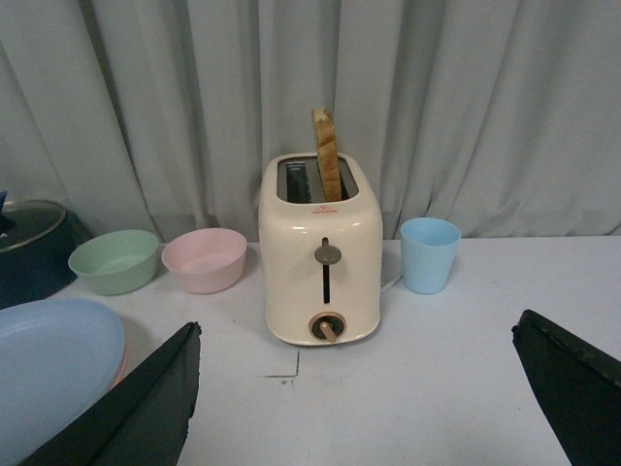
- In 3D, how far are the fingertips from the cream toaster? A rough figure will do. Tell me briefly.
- The gap is 268 mm.
